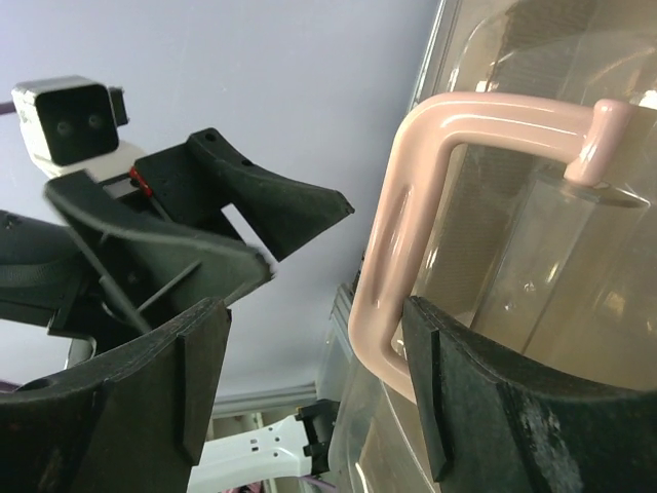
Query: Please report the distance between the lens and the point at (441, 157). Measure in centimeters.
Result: around 13.1 cm
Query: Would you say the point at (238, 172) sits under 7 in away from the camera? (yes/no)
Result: no
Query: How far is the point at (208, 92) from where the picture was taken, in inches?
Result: around 21.0 in
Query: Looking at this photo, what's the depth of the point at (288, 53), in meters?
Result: around 0.538 m
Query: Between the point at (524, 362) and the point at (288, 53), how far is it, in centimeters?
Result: around 54.7 cm
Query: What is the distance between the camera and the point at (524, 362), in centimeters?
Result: around 8.1 cm
